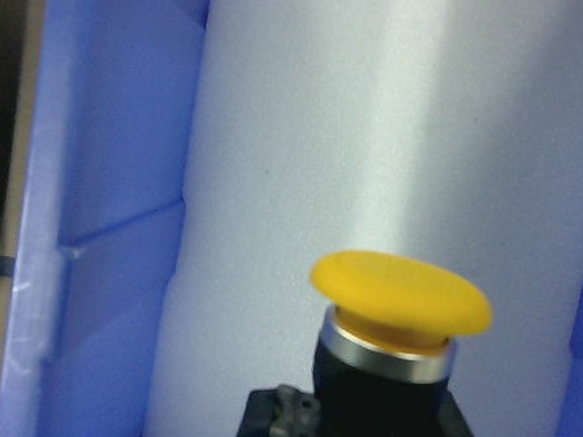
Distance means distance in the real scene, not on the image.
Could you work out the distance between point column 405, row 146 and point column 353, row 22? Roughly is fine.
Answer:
around 56 millimeters
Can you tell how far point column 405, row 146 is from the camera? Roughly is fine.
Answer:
around 256 millimeters
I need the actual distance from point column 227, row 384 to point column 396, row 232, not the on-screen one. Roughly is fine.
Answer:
around 102 millimeters
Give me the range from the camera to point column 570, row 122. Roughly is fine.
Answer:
around 249 millimeters
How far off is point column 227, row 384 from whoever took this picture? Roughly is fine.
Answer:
around 273 millimeters
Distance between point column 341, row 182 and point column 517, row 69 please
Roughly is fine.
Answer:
around 87 millimeters
